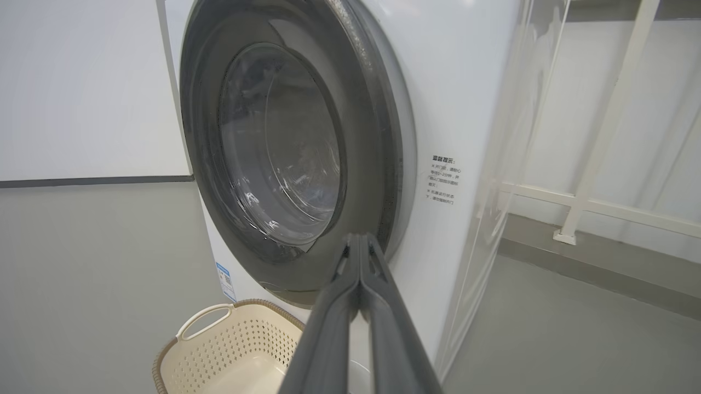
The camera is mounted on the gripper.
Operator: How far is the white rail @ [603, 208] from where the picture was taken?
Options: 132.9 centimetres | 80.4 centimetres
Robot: 80.4 centimetres
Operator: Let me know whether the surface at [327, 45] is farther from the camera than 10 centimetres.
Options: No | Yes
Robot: Yes
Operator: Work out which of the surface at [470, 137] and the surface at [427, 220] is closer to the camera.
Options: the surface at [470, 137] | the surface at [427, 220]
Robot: the surface at [470, 137]
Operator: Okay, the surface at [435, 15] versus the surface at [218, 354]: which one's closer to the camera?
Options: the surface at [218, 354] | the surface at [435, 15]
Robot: the surface at [435, 15]
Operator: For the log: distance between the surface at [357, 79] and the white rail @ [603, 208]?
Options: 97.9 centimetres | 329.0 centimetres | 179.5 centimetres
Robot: 97.9 centimetres
